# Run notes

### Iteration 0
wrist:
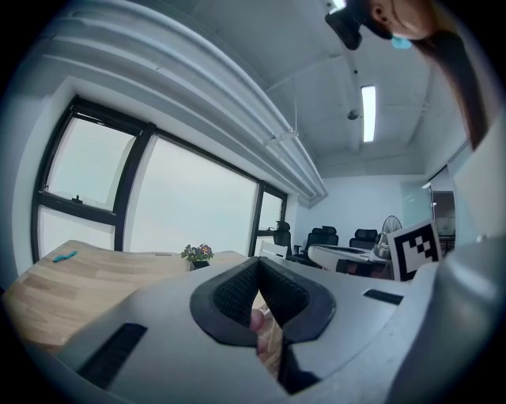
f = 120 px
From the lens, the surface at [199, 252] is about 0.64m away.
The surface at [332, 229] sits 2.07m from the camera.

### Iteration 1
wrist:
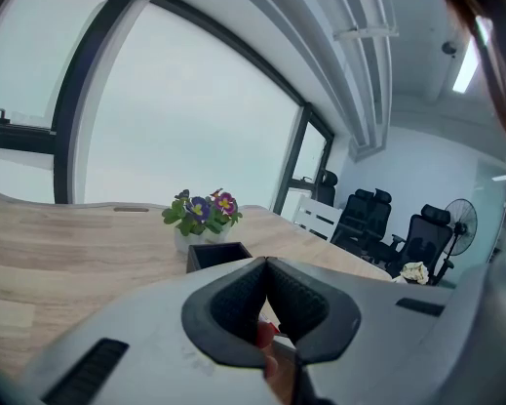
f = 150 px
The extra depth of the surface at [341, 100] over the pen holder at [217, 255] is 1.01m.
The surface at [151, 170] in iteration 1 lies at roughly 0.73m from the camera.
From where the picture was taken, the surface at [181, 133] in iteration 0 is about 0.94m away.
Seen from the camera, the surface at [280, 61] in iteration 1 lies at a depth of 0.78m.
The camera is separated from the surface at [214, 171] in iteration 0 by 1.41m.
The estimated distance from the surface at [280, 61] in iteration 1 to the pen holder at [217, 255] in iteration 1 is 1.25m.
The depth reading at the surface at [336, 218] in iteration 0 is 2.68m.
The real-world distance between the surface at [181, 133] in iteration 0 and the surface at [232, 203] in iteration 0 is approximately 1.05m.
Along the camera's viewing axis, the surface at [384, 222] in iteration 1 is 1.62m out.
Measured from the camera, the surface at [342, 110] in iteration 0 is 1.64m away.
